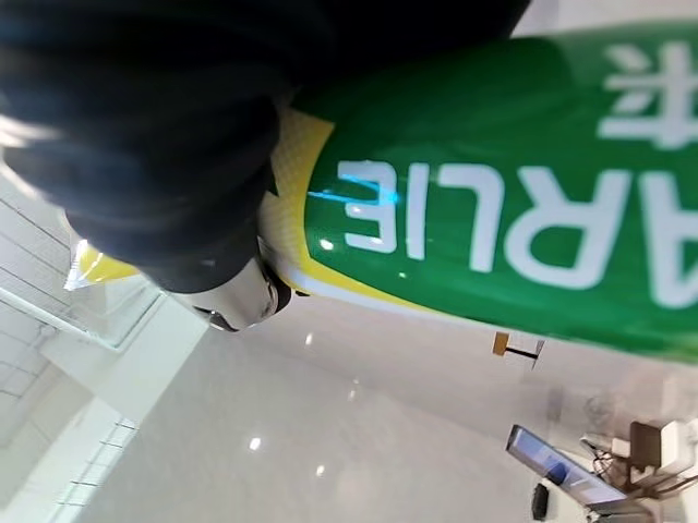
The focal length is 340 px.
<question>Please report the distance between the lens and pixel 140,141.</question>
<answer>About 5.6 centimetres.</answer>
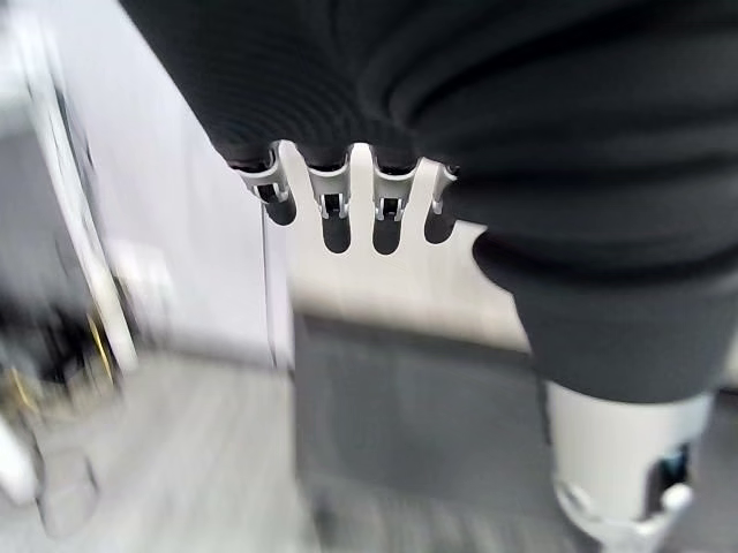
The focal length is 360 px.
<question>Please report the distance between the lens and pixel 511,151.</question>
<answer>About 6.2 centimetres.</answer>
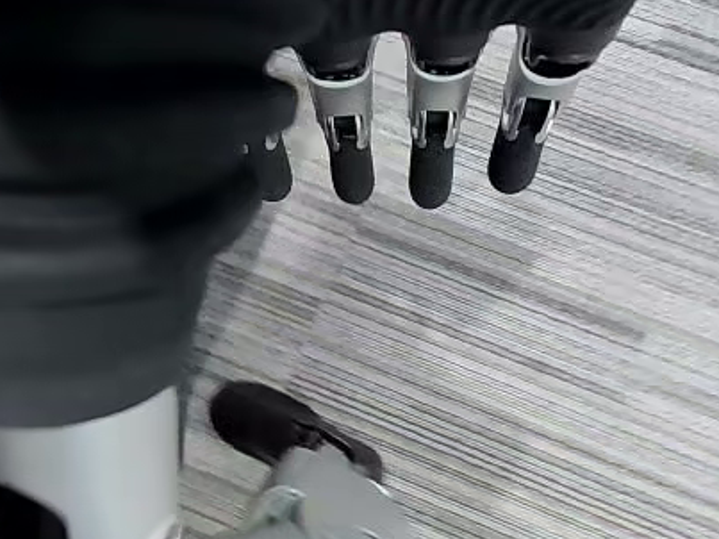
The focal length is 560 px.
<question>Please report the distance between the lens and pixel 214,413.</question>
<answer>About 57.2 centimetres.</answer>
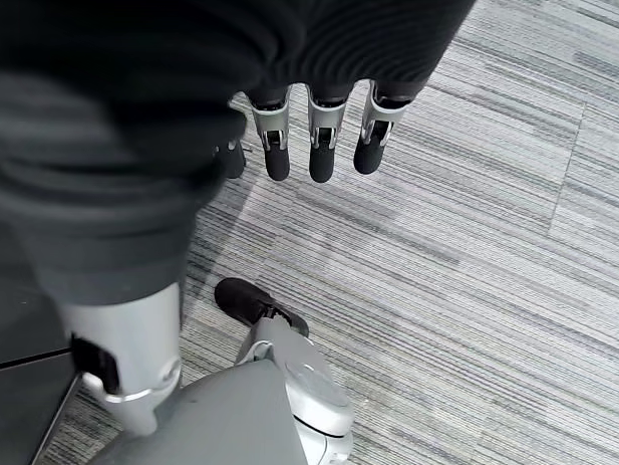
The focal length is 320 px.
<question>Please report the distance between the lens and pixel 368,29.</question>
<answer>About 7.0 centimetres.</answer>
